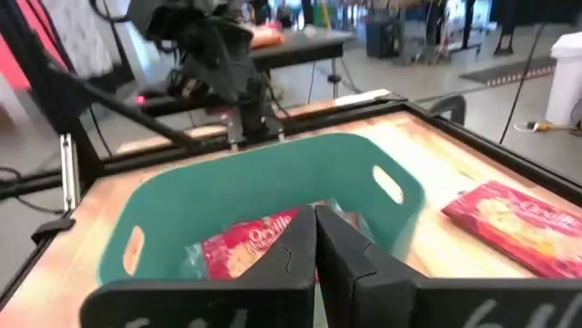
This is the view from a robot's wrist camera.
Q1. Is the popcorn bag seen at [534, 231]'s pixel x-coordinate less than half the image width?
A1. no

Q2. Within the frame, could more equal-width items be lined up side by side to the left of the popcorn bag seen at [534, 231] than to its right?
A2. yes

